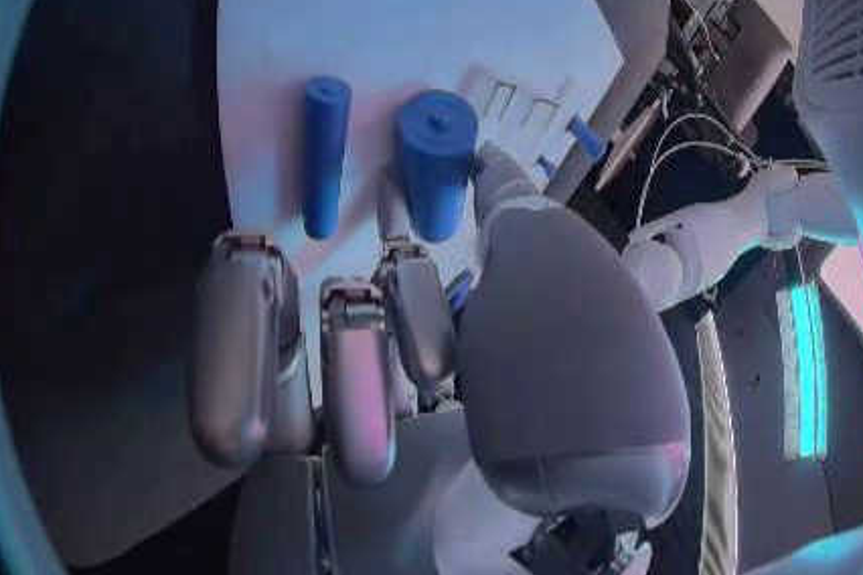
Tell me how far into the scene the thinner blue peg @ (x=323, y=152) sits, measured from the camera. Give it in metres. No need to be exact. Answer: approx. 0.08 metres
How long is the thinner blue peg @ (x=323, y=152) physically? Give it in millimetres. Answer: approx. 48 millimetres
